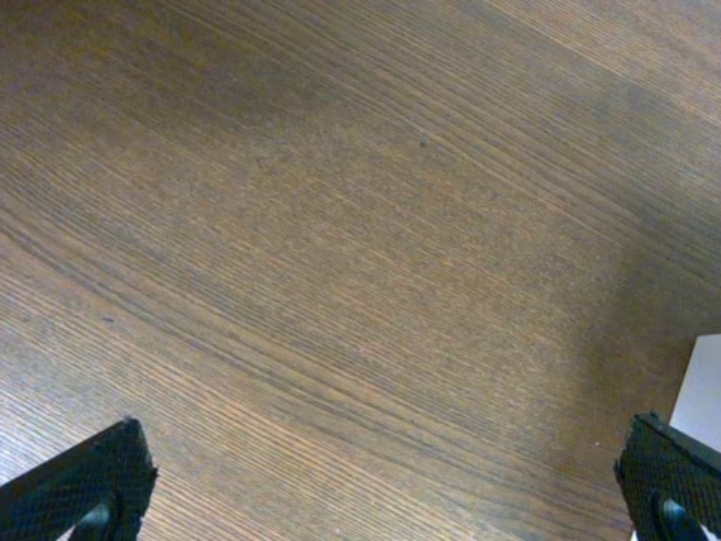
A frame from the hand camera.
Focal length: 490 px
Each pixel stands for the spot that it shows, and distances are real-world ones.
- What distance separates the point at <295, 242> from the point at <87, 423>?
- around 13.5 centimetres
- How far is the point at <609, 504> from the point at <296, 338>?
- around 18.6 centimetres
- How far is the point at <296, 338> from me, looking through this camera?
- around 25.9 centimetres
